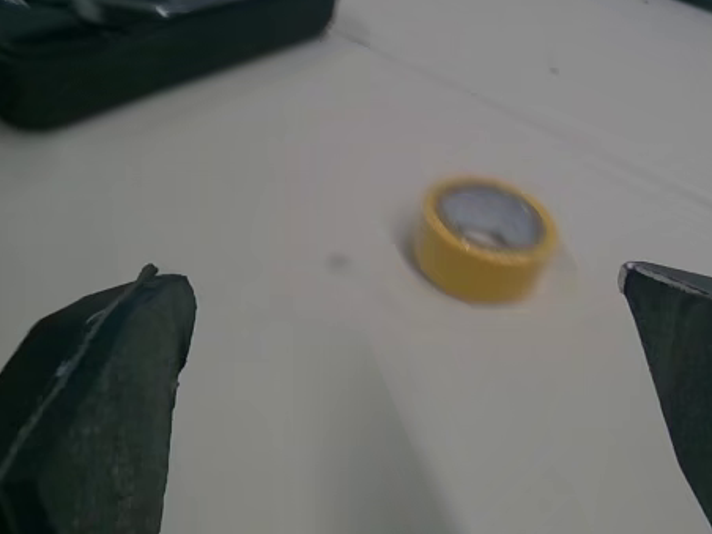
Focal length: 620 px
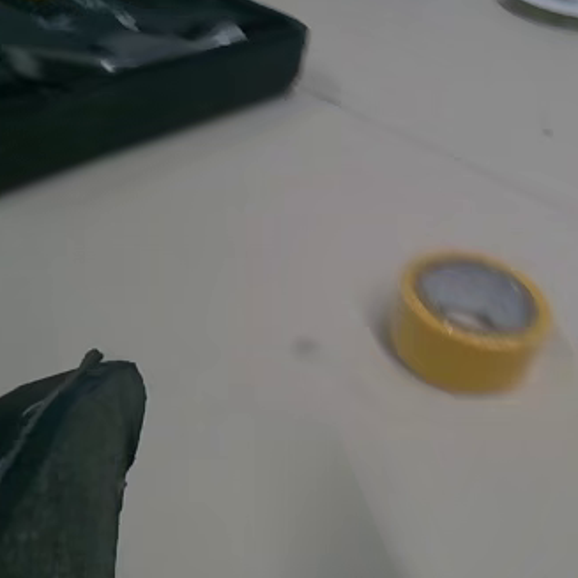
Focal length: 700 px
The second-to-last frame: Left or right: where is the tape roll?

right

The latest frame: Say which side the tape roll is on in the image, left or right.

right

